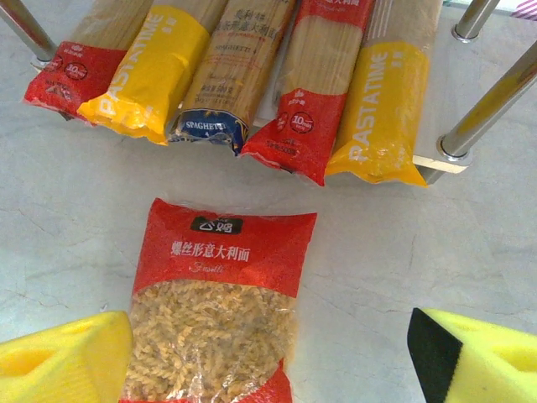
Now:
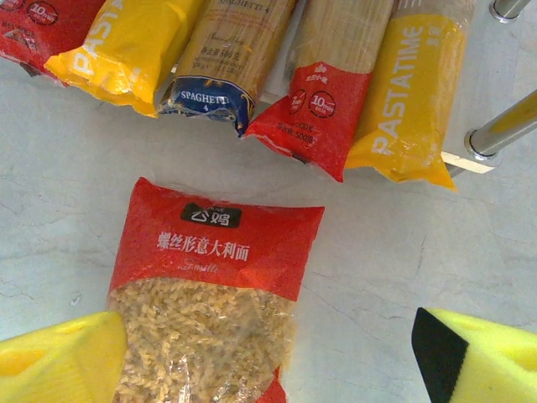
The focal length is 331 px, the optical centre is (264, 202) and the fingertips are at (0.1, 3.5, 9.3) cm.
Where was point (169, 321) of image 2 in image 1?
[183, 318]
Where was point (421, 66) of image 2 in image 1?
[387, 85]
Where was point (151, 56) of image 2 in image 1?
[161, 96]
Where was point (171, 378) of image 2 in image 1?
[186, 368]
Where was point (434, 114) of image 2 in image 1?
[400, 123]
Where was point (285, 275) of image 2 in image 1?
[283, 273]
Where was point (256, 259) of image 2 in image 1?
[256, 259]
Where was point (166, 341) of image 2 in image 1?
[181, 335]
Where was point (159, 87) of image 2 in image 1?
[169, 121]
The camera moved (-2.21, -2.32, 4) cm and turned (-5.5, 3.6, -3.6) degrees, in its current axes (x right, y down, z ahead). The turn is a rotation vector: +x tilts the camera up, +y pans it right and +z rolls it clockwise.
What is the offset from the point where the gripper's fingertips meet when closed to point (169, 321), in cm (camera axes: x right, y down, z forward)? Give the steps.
In image 1: (183, 318)
Lens distortion: small
With the camera's turn undone = (183, 318) rotated by (5.5, -3.6, 3.6) degrees = (157, 279)
Shift in y = 279 - 321 = -42 px
Pixels from centre = 279 - 202 = 77 px
Depth = (focal length × move down - pixels from centre × move ahead) / shift = (331 × (-2.32) - 77 × 4) / (-42) = (-767.92 - 308) / (-42) = -1075.92 / (-42) = 25.6 cm
Right of the camera = (x - centre x) × depth / focal length = (169 - 264) × 25.6 / 331 = -7.3 cm
Down from the camera = (y - centre y) × depth / focal length = (321 - 202) × 25.6 / 331 = 9.2 cm
Offset = (right, down, depth) - fingertips = (-7.3, 9.2, 25.6) - (0.1, 3.5, 9.3) = (-7.4, 5.7, 16.3) cm
Between the fingers? no
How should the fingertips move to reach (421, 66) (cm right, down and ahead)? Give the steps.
In image 1: (387, 85)
Lens distortion: small
With the camera's turn undone = (387, 85) rotated by (5.5, -3.6, 3.6) degrees = (376, 59)
Shift in x = 376 - 421 = -45 px
Pixels from centre = 376 - 264 = 112 px
Depth = (focal length × move right - pixels from centre × move ahead) / shift = (331 × (-2.21) - 112 × 4) / (-45) = (-731.51 - 448) / (-45) = -1179.51 / (-45) = 26.2 cm
Right of the camera ≈ 12.6 cm
Down from the camera ≈ -10.9 cm
Offset = (right, down, depth) - fingertips = (12.6, -10.9, 26.2) - (0.1, 3.5, 9.3) = (12.5, -14.4, 16.9) cm
Between the fingers? no
